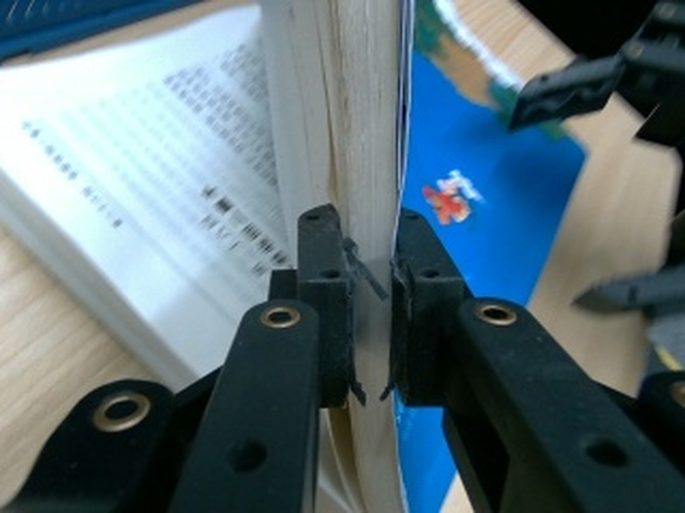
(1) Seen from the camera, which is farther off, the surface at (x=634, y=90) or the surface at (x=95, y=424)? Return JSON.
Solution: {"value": "surface at (x=634, y=90)"}
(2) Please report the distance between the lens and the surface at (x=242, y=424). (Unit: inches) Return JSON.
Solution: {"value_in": 2}
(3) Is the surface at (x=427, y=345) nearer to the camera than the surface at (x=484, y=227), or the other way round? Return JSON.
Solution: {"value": "surface at (x=427, y=345)"}
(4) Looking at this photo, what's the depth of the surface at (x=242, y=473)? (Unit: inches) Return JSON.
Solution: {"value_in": 2}
